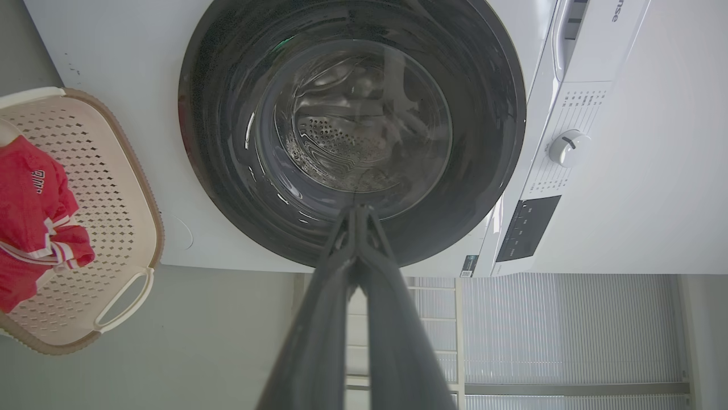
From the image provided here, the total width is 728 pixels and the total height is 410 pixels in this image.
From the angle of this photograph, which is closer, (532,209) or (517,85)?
(517,85)

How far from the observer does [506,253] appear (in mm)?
564

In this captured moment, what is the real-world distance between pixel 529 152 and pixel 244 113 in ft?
1.451

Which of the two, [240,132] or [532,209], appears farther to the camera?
[532,209]

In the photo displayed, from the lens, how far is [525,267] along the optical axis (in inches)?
23.81

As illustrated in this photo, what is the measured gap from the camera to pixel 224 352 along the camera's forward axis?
0.952 m

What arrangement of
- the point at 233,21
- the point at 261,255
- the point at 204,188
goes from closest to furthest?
the point at 233,21, the point at 204,188, the point at 261,255

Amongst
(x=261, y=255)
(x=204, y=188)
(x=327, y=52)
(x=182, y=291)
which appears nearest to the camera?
(x=327, y=52)

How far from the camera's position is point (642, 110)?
0.413 m

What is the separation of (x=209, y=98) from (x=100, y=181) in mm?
238

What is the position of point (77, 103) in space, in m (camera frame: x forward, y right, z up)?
(0.344, -0.369, 0.122)

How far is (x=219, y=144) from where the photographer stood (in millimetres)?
423

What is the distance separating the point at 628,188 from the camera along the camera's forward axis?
1.631 feet

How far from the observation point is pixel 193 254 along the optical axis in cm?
60.8

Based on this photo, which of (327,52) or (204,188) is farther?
(204,188)

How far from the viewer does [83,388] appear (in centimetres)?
47.1

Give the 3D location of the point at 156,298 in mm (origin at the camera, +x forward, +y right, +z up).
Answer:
(655, -490, -240)

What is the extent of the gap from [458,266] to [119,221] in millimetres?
631

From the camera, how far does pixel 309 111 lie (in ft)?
1.530

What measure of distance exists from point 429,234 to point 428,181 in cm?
9.3

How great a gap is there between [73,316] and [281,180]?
34.8 centimetres

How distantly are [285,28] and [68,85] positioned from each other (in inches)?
14.70

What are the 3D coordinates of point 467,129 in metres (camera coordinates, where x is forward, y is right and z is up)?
(0.400, 0.152, 0.098)
